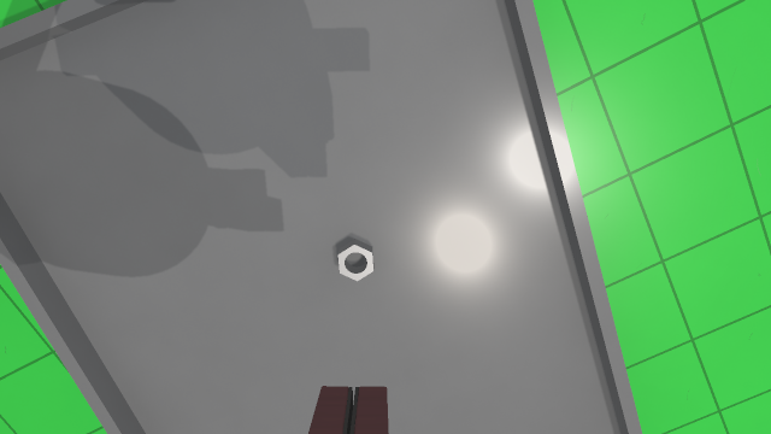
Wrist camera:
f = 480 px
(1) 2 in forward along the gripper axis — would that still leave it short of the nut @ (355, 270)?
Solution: yes
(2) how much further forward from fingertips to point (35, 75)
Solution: approximately 4.6 in
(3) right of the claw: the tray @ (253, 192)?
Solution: no
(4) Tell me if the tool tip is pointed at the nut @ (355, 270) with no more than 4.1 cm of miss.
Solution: yes
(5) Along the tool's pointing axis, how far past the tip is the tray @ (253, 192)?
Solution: approximately 4.6 in
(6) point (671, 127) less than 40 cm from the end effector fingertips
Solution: yes
